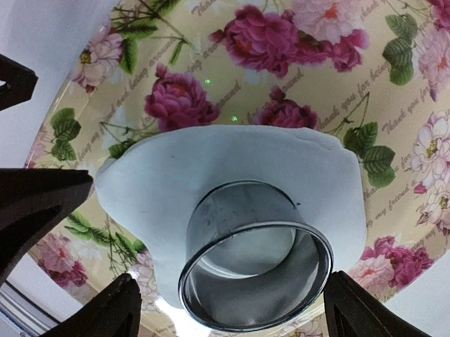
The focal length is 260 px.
How should the jaws travel relative to themselves to get to the dough located at (225, 168) (centimetres)? Digits only. Count right and down and forward as positive. Answer: -0.6, -3.1, 4.2
